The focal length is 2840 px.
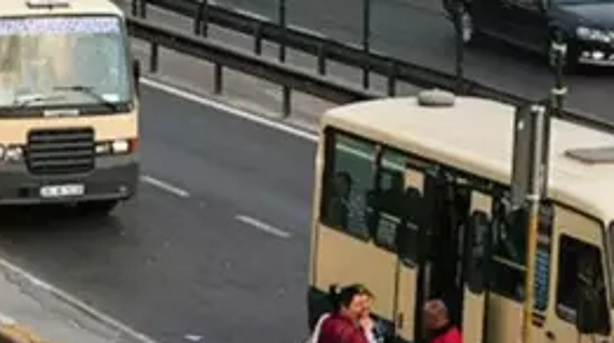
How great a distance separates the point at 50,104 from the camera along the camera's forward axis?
25394 mm

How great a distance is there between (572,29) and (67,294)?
14.0 metres

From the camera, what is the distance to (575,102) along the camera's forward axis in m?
34.0

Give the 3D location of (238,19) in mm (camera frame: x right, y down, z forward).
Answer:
(-858, -1910, 35680)

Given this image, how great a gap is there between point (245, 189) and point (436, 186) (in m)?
9.92

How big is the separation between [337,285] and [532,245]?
2.98 metres

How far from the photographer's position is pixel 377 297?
18.8m

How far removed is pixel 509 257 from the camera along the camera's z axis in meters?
17.4

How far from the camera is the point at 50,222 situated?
26.2m

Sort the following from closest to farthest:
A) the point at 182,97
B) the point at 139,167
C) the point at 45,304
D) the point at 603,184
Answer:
the point at 603,184
the point at 45,304
the point at 139,167
the point at 182,97

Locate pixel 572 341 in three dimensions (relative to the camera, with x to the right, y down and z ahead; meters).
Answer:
(1.57, 1.00, 16.81)

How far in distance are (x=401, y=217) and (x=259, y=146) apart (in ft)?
39.5

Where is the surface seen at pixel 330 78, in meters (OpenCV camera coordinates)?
(0.28, -1.09, 33.42)

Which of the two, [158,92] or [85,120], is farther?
[158,92]

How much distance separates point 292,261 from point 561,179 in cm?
745

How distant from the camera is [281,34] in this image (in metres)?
34.3

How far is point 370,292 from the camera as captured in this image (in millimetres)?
18799

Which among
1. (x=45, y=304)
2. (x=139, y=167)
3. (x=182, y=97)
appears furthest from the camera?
(x=182, y=97)

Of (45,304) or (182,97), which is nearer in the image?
(45,304)

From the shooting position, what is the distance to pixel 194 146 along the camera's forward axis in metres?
30.4

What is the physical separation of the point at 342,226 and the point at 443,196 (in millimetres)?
1373

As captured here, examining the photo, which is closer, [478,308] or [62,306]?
[478,308]

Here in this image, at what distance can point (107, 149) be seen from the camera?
25545 mm
